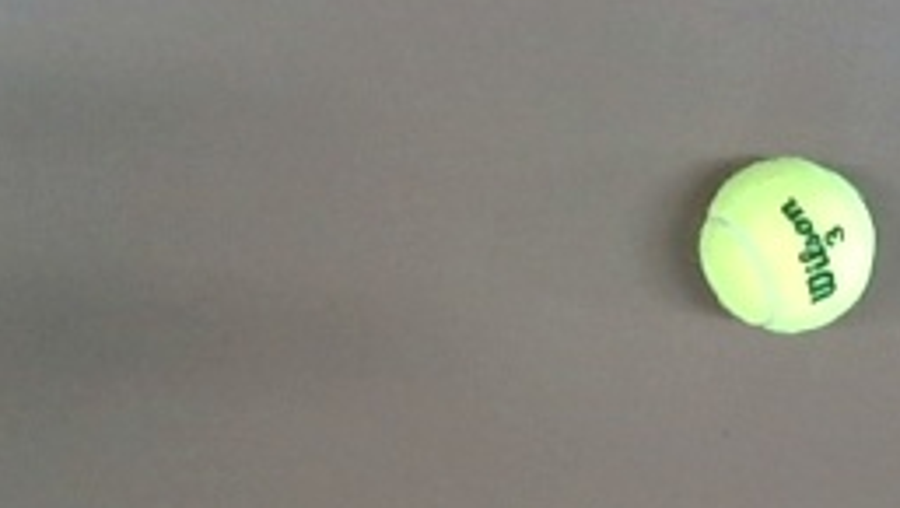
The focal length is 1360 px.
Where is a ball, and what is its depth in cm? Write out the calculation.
Position in the image: (786, 243)
Edge pixels: (787, 159), (787, 331)
Size in pixels = 331 − 159 = 172 px
True size ≈ 6.6 cm
Depth = focal length × true size / size in pixels = 1360 × 6.6 / 172 = 52.2 cm
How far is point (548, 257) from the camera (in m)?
0.57
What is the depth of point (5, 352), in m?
0.58
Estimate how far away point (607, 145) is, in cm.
56.3
